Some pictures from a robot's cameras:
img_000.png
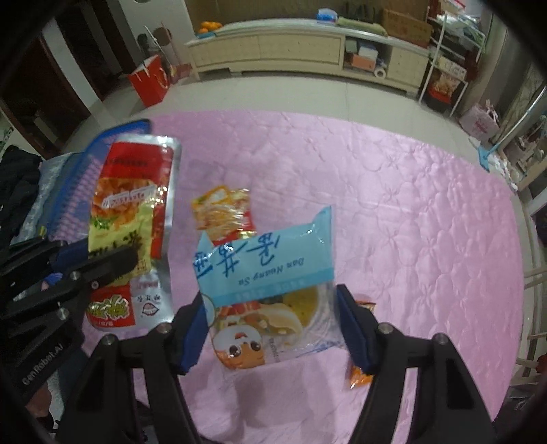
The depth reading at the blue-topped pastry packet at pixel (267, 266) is ninety-six millimetres.
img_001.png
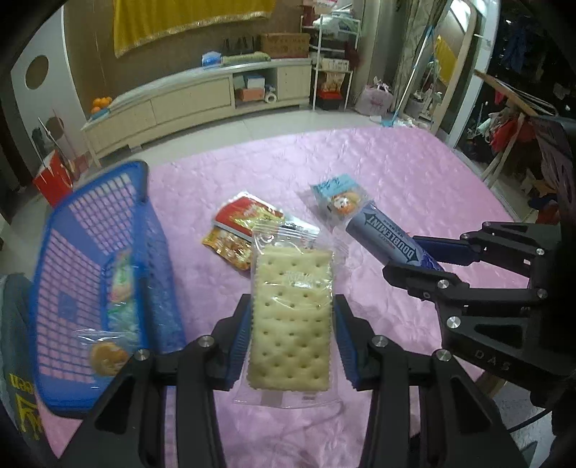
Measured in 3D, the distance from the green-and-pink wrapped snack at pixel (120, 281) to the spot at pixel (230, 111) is one thousand four hundred fifty-six millimetres.
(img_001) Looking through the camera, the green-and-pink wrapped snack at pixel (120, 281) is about two hundred three millimetres away.
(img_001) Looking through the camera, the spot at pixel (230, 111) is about one thousand two hundred ninety millimetres away.
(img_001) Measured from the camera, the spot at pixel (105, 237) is two hundred thirty-eight millimetres away.
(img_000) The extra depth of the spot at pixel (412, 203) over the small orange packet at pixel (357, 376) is eighty-eight millimetres.
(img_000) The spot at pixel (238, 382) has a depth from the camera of one hundred ninety-five millimetres.
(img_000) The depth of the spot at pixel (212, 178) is three hundred eight millimetres.
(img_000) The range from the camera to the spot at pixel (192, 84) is one thousand two hundred sixty-eight millimetres.
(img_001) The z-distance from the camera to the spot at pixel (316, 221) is three hundred fourteen millimetres.
